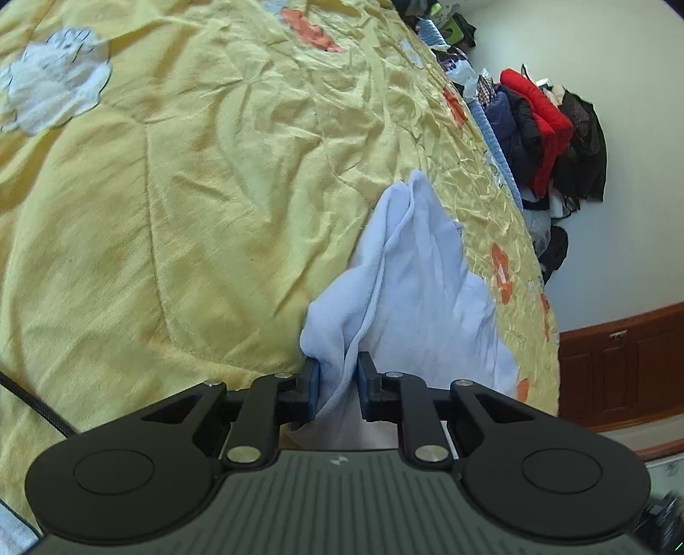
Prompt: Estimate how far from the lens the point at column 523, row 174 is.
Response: About 135.0 centimetres.

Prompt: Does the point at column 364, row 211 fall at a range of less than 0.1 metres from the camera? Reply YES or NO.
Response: NO

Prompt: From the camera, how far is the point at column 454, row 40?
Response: Estimated at 165.2 centimetres.

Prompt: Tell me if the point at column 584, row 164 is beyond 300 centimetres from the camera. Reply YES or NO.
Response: NO

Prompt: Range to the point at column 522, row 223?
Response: 70.2 centimetres, roughly.

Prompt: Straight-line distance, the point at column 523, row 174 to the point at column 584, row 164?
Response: Close to 47.8 centimetres.

